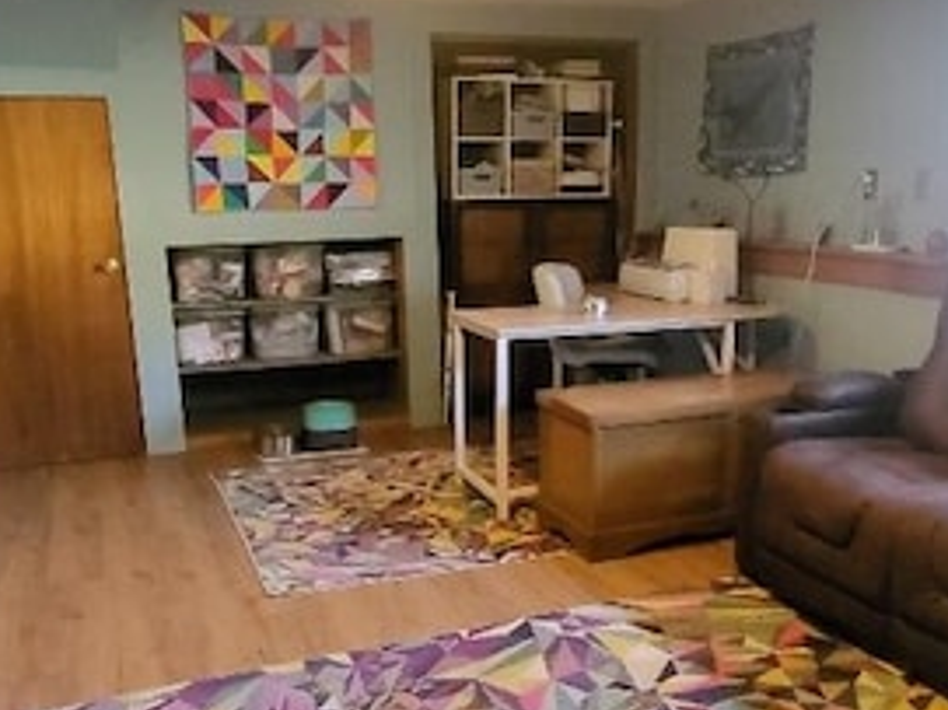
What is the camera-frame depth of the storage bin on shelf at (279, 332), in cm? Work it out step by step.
Edges: (248, 332), (320, 332)
True span across the view ≈ 38.0 cm
Apparent span = 320 - 248 = 72 px
Focal length ≈ 970 px
Depth = focal length × true span / apparent span = 970 × 38.0 / 72 = 511.9 cm
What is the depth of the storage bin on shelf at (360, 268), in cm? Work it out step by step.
Edges: (325, 270), (395, 266)
True span across the view ≈ 37.9 cm
Apparent span = √((395 - 325)² + (270 - 266)²) = 70 px
Depth = focal length × true span / apparent span = 970 × 37.9 / 70 = 525.2 cm
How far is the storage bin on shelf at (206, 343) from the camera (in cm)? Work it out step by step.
Edges: (175, 339), (245, 339)
True span across the view ≈ 36.1 cm
Apparent span = 245 - 175 = 70 px
Depth = focal length × true span / apparent span = 970 × 36.1 / 70 = 500.2 cm
